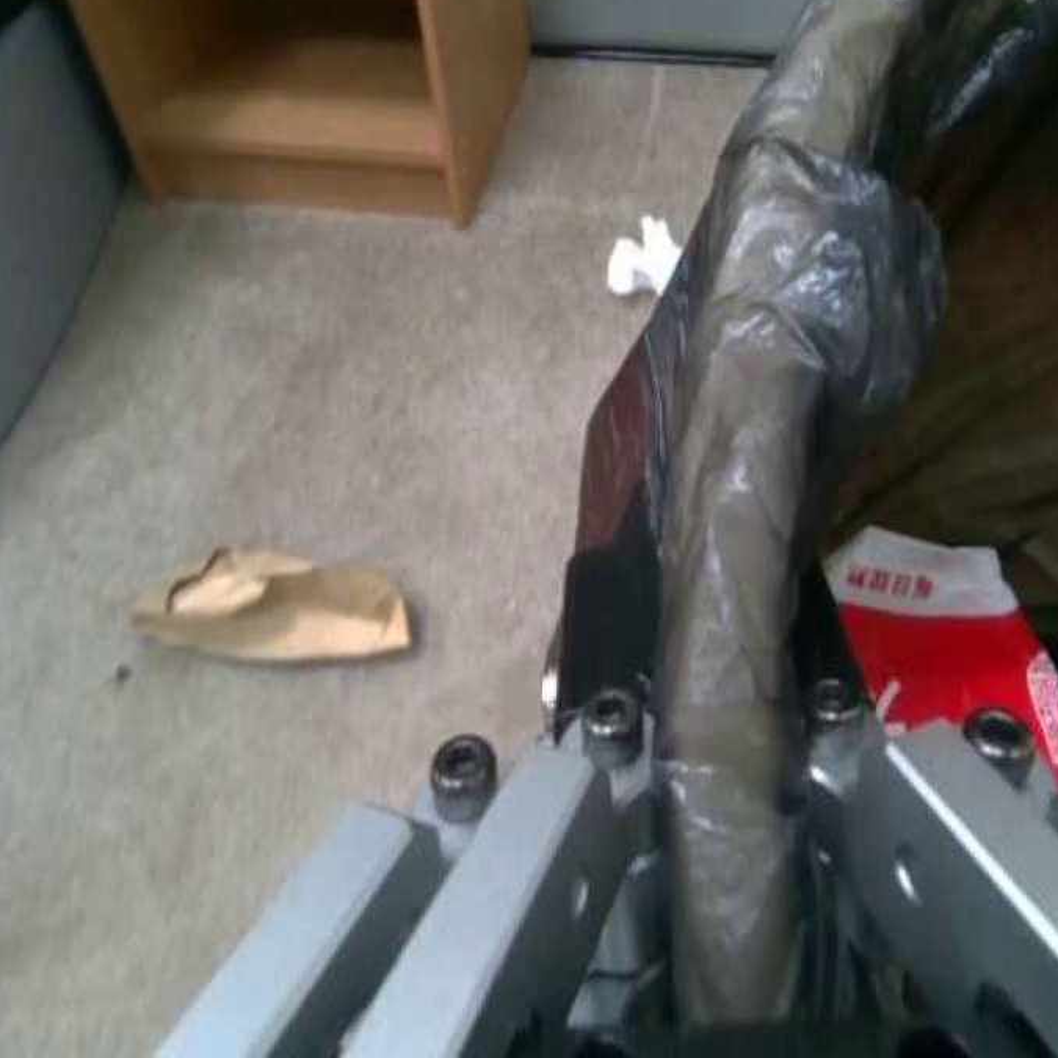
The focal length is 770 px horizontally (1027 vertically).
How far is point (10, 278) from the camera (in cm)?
74.7
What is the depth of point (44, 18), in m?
0.796
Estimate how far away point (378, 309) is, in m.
0.835
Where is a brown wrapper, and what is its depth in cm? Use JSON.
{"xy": [273, 607], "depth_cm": 59.9}
